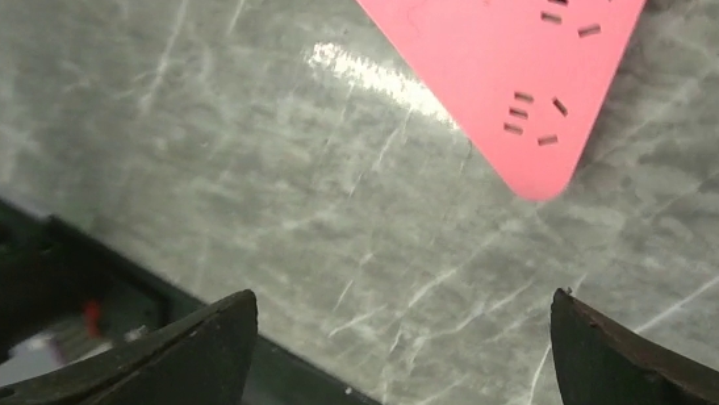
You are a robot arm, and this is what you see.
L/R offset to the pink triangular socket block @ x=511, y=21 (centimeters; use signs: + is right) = 4
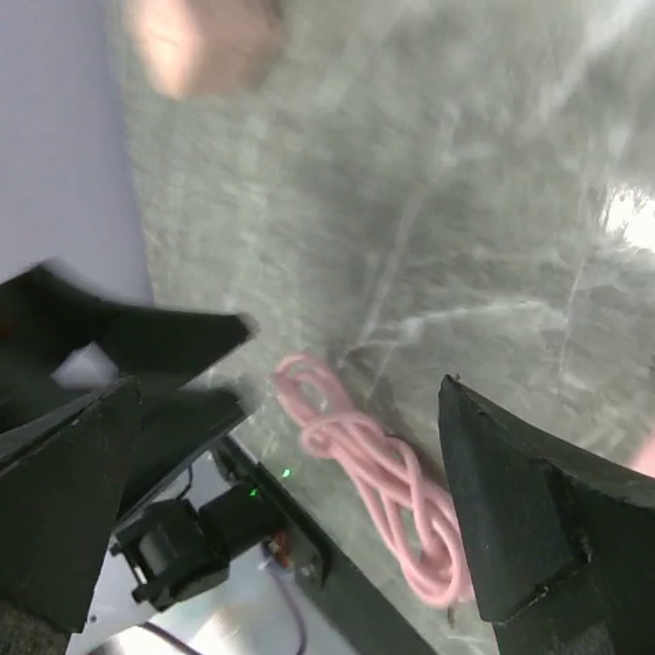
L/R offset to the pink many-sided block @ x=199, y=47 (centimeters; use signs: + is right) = -5
